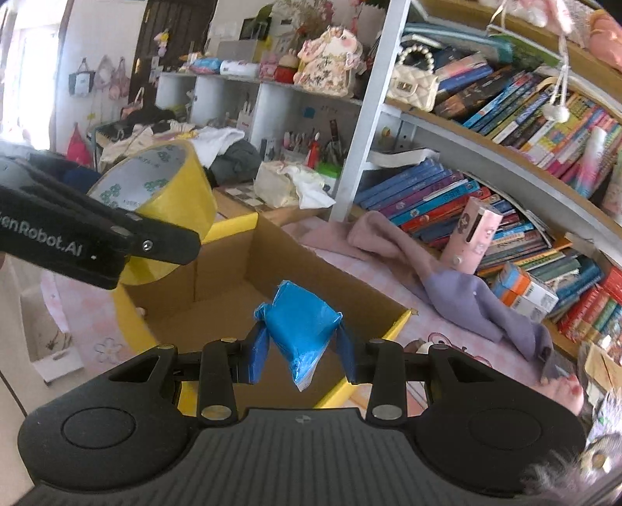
Between the open box @ (271, 241) and the spot at pixel (270, 325), which is further from where the shot was taken? -> the open box @ (271, 241)
Between the spot at pixel (329, 118) and the spot at pixel (357, 139), which is further from where the shot was taken? -> the spot at pixel (329, 118)
Between the spot at pixel (516, 356) and the spot at pixel (400, 201), which is further from where the shot was taken? -> the spot at pixel (400, 201)
